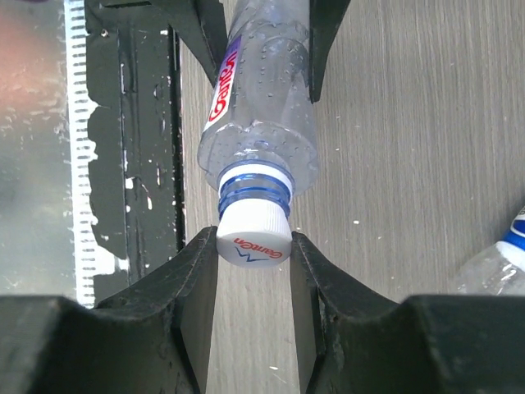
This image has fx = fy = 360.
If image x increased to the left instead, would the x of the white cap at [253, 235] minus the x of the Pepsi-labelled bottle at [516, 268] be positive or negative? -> Positive.
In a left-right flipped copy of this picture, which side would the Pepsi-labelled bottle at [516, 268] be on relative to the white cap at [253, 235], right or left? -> Left.
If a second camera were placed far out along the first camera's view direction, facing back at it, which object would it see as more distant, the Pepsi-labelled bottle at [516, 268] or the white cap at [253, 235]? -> The white cap.
